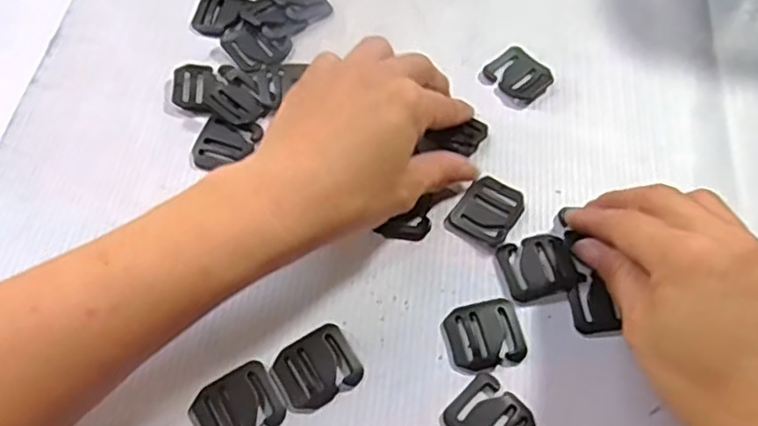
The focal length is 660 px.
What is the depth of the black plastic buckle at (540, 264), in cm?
32.3
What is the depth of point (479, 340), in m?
0.30
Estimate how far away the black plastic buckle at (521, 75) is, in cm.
38.1
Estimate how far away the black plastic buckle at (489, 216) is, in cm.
33.6
